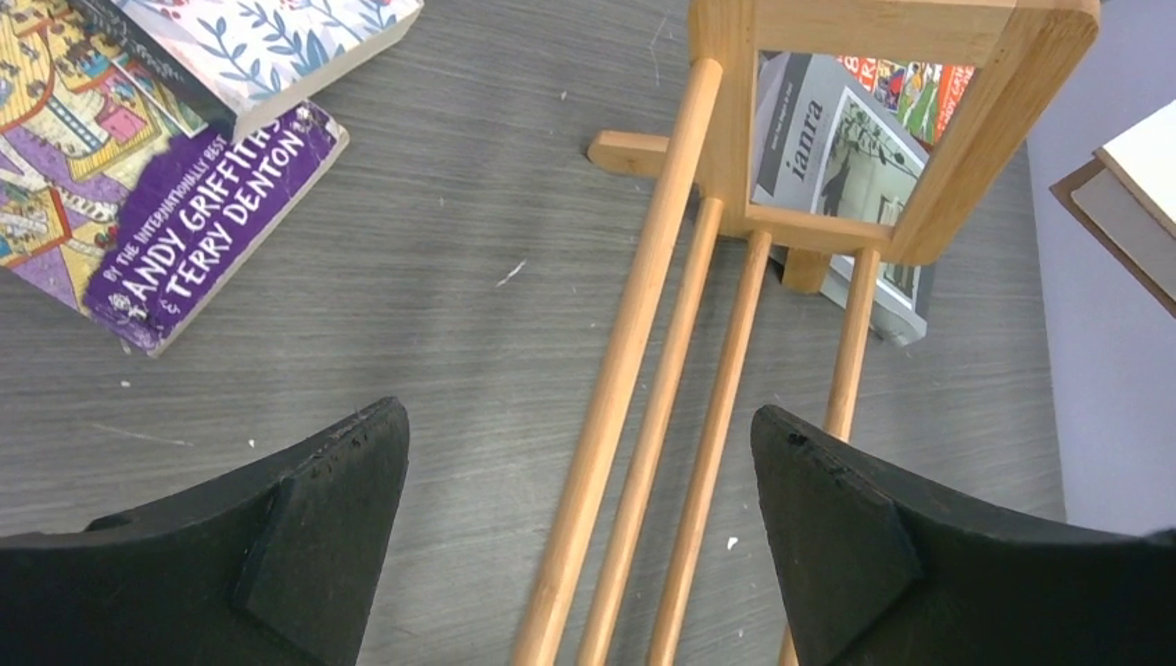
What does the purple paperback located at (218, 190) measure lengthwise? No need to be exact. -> 11 cm
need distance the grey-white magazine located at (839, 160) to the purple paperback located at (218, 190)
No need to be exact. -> 42 cm
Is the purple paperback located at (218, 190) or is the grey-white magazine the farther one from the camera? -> the grey-white magazine
